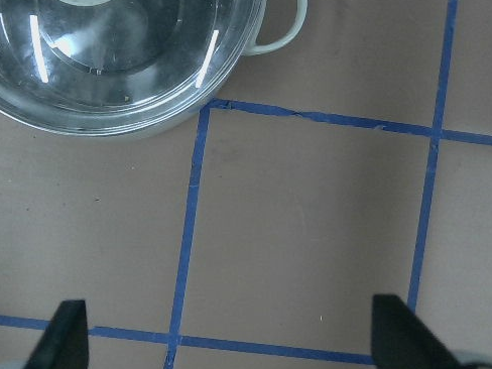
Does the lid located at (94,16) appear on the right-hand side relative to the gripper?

Nope

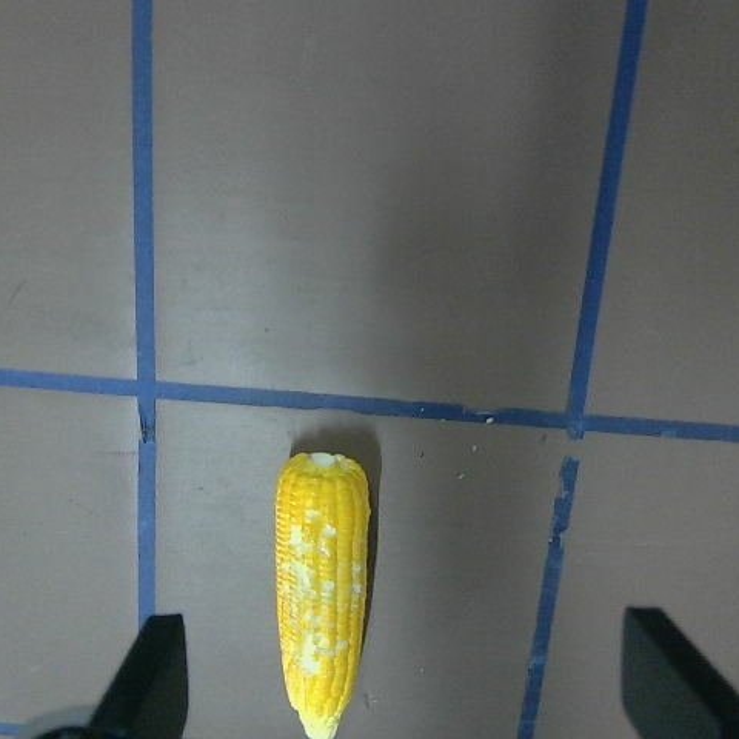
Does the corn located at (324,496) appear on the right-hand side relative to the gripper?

Nope

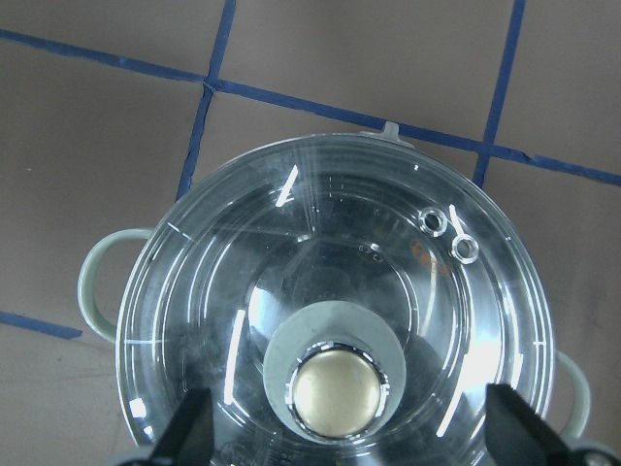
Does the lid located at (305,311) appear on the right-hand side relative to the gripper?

Nope

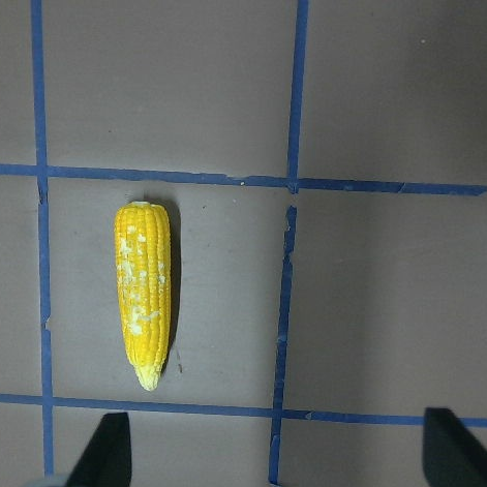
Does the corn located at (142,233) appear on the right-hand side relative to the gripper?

Nope

